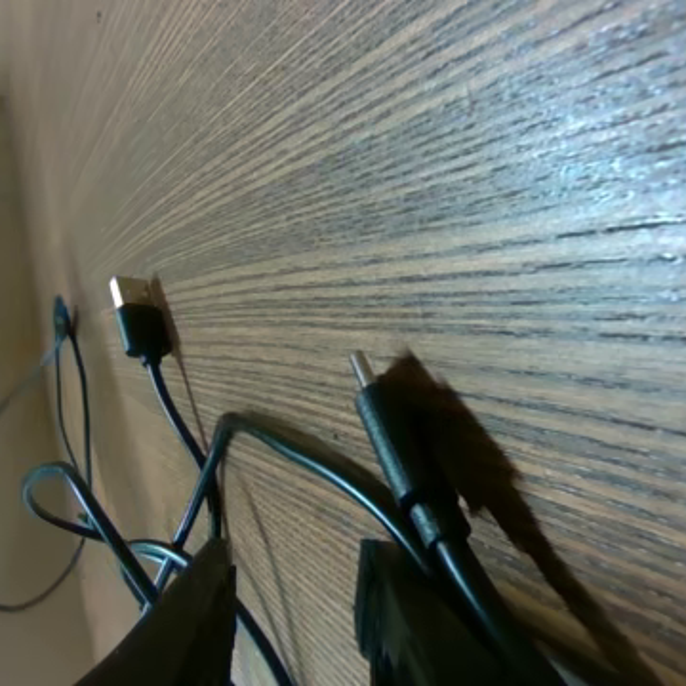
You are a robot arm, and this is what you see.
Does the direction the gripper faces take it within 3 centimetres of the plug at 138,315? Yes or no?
no

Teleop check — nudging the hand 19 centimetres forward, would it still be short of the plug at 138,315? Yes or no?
no

